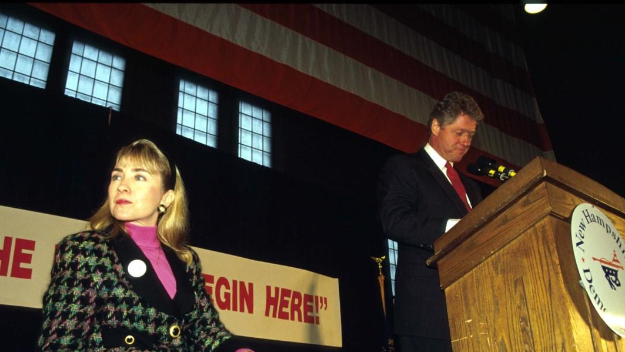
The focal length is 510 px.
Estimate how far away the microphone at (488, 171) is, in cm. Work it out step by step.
Edges: (467, 165), (514, 175)
Actual size parallel to the image plane: about 16.2 cm
Apparent size = sqrt((514 - 467)^2 + (175 - 165)^2) = 48 px
Distance from the camera = focal length * actual size / apparent size = 510 * 16.2 / 48 = 172.1 cm
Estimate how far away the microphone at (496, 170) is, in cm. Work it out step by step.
Edges: (476, 163), (515, 175)
Actual size parallel to the image plane: about 13.7 cm
Apparent size = sqrt((515 - 476)^2 + (175 - 163)^2) = 41 px
Distance from the camera = focal length * actual size / apparent size = 510 * 13.7 / 41 = 170.4 cm
